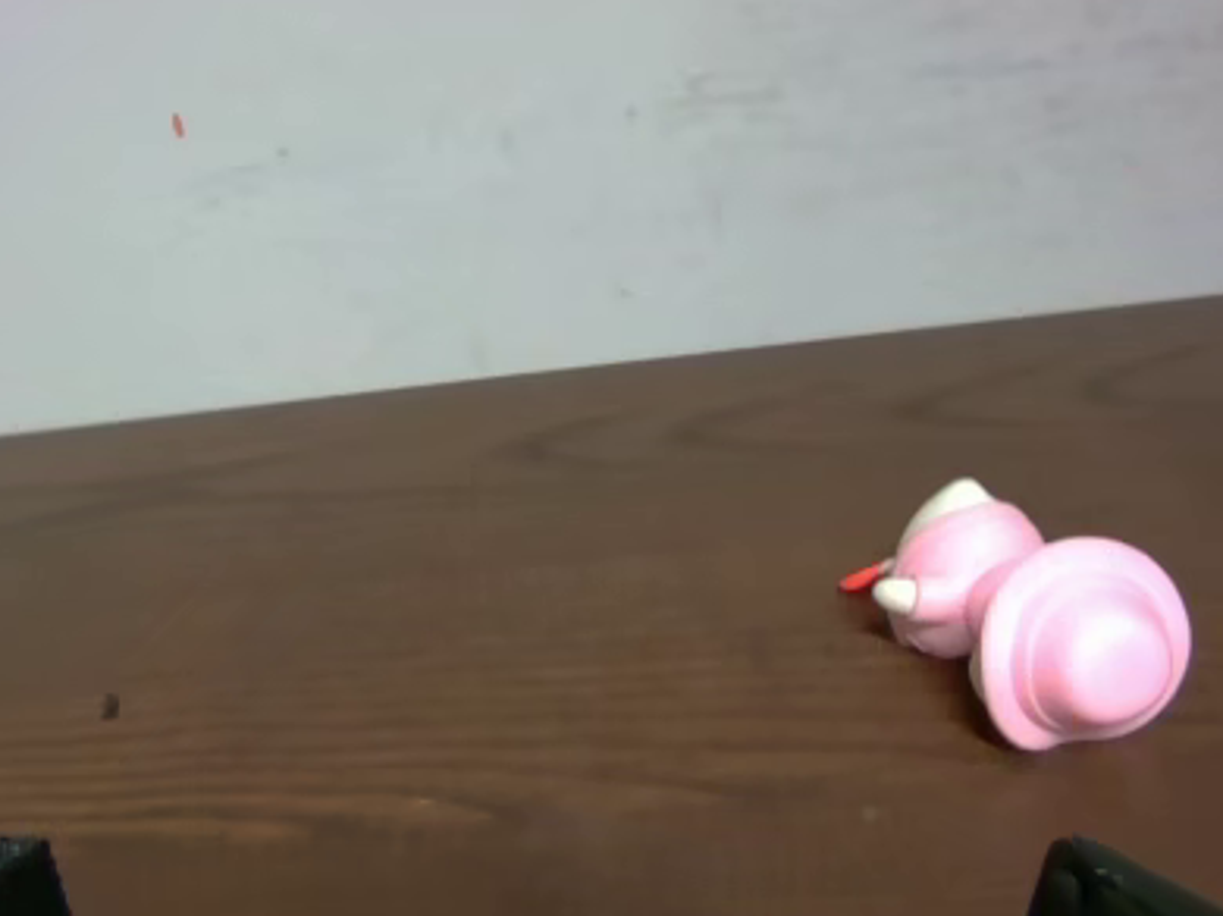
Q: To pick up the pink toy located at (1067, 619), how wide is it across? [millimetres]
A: 55 mm
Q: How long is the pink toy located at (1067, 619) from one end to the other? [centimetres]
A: 9.7 cm
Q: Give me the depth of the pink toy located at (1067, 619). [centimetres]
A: 29.3 cm
